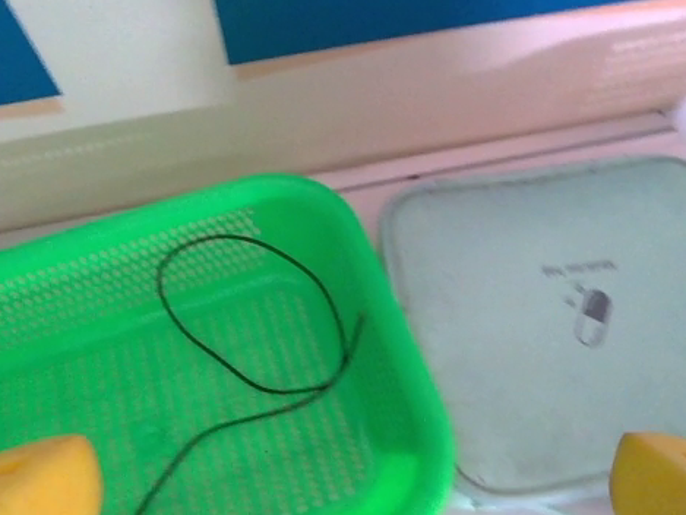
Point [54, 410] is how far from the camera?
1. 0.909 m 2. 0.097 m 3. 0.204 m 4. 0.431 m
4

Distance from camera to point [72, 65]: does it exceed 0.22 m?
1. Yes 2. No
1

How far from the camera would you say point [629, 88] is?
1. 0.564 m 2. 0.355 m
1

